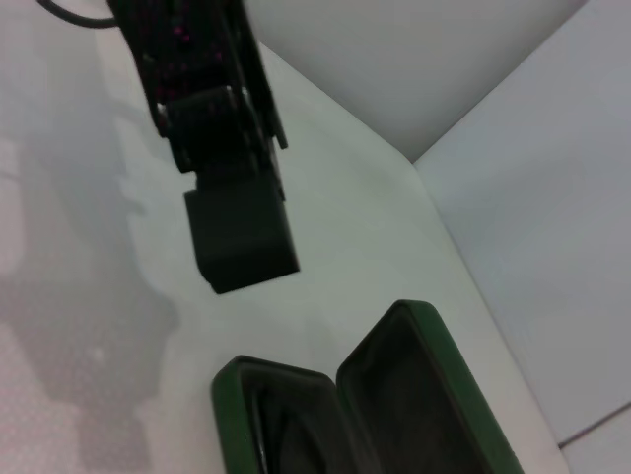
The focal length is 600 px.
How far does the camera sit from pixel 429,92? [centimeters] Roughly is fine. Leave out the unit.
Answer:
70
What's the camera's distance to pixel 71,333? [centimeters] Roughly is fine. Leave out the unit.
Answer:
24
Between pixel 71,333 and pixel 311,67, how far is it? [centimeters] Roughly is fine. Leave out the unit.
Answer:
48
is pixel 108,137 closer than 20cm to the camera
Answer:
nope
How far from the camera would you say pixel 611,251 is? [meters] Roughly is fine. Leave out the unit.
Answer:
0.50
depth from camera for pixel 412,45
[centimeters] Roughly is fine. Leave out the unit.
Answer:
65
